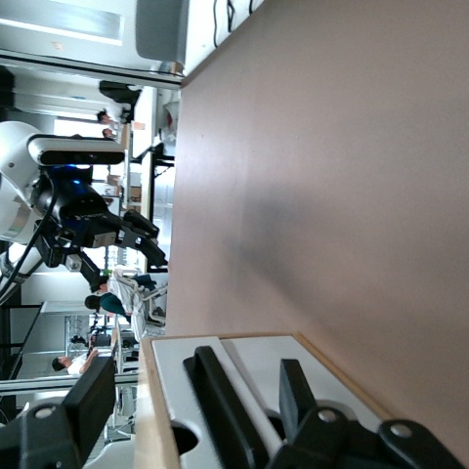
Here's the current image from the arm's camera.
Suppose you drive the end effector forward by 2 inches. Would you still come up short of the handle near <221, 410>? yes
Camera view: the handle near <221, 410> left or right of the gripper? right
